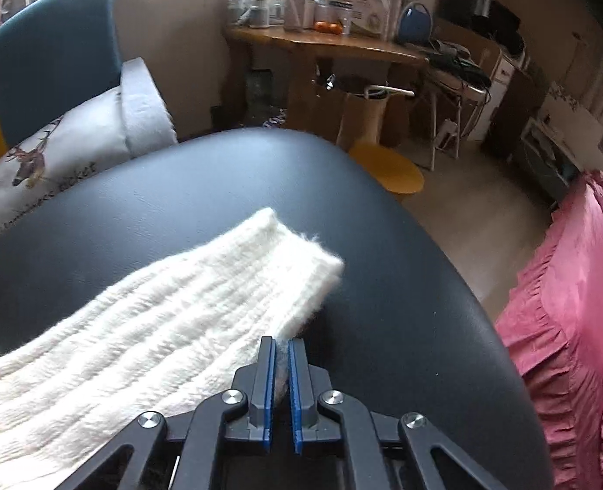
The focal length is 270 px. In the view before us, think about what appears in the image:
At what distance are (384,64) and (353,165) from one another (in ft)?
2.587

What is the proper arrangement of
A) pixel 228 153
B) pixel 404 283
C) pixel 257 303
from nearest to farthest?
pixel 257 303, pixel 404 283, pixel 228 153

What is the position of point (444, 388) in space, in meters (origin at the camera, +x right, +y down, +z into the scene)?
(0.084, 0.079, 0.121)

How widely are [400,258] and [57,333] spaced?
21.8cm

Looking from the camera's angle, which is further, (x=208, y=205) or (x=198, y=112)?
(x=198, y=112)

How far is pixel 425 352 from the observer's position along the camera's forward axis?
134 millimetres

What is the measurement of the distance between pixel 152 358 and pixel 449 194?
4.226ft

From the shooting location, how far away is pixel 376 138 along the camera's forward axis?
2.791 ft

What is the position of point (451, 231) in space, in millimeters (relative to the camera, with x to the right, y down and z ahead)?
(602, -65, 952)

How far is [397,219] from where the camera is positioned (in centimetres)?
19.5

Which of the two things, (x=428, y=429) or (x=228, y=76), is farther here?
(x=228, y=76)

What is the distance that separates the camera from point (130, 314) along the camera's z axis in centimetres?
11.1

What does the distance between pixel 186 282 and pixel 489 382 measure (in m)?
0.192

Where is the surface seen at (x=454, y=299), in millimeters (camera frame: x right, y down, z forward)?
(105, 34, 158)

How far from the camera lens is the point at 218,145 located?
0.228 m

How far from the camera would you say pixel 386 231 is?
0.608 feet

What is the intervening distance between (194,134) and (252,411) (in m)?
1.172

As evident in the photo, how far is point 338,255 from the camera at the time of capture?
0.551ft

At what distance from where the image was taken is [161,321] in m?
0.112

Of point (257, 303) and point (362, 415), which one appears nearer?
point (362, 415)

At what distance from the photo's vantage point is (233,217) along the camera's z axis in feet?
0.576

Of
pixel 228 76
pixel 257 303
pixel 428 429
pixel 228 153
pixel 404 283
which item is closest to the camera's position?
pixel 428 429

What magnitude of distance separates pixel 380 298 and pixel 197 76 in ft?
3.471
